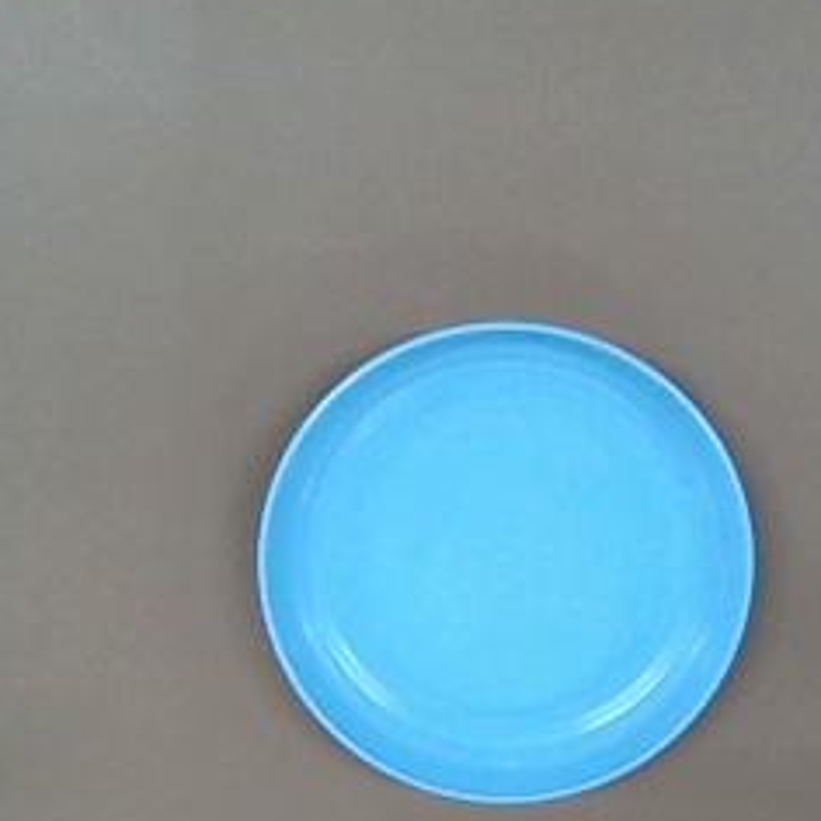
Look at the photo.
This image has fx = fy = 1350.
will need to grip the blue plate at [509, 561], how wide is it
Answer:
~20.4 cm.
